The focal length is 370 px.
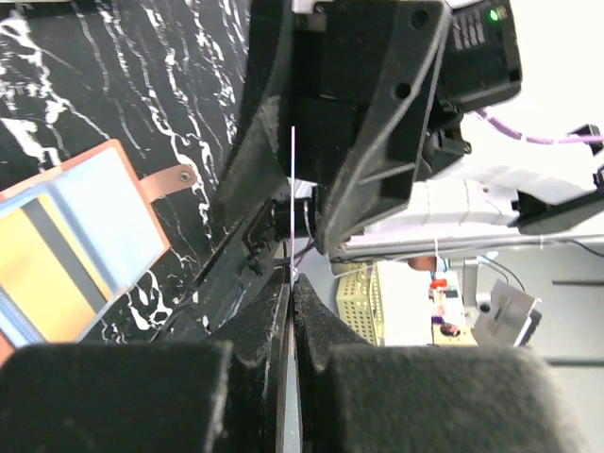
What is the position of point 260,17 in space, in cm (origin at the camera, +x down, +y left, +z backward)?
(-10.9, 1.8, -18.9)

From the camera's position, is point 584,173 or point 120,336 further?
point 584,173

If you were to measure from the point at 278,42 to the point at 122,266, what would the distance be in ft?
0.65

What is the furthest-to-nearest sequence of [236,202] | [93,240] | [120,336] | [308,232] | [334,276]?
[334,276] > [308,232] > [120,336] > [93,240] > [236,202]

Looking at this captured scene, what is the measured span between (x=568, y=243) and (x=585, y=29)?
1.209ft

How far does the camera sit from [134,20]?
0.34m

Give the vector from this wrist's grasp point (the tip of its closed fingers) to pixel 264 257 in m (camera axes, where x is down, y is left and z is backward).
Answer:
(0.021, 0.042, -0.382)

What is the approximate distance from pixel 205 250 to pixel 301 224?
0.18 metres

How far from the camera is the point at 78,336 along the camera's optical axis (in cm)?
23.5

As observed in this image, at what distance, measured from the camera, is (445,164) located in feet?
1.09

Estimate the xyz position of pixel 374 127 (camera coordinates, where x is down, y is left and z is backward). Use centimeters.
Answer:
(-4.6, -3.6, -16.9)

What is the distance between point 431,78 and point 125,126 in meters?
0.25

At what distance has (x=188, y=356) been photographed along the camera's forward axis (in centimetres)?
3.3

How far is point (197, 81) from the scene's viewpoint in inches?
16.72

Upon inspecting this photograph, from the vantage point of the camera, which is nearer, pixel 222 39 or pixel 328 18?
pixel 328 18

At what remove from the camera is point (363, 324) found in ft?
2.94

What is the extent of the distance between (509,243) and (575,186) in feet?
1.39

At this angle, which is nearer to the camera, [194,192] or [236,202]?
[236,202]

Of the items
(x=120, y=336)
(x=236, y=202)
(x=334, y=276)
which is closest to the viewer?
(x=236, y=202)

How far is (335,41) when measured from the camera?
0.630 ft

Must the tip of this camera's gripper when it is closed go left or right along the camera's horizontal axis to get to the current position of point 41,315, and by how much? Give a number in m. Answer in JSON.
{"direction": "left", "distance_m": 0.148}

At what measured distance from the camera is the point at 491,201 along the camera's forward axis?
1.527ft

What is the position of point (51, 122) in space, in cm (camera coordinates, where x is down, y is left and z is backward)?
(-7.2, 16.5, -24.7)

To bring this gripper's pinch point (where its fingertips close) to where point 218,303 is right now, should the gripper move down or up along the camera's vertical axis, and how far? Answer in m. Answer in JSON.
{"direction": "down", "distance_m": 0.065}

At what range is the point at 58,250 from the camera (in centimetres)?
23.0

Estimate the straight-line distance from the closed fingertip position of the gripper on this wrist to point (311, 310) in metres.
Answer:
0.05
